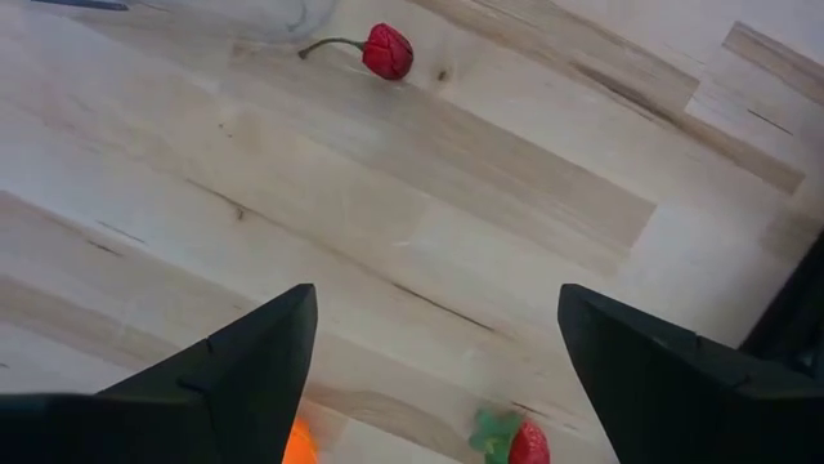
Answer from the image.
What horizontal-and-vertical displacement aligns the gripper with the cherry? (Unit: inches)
Left by 0.8 inches, then up by 2.5 inches
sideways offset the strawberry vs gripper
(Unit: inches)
Right by 1.9 inches
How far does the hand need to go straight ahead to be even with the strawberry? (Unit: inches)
2.5 inches
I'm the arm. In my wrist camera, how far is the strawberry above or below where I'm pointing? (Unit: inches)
Down by 4.7 inches
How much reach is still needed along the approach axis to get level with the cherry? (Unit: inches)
3.9 inches
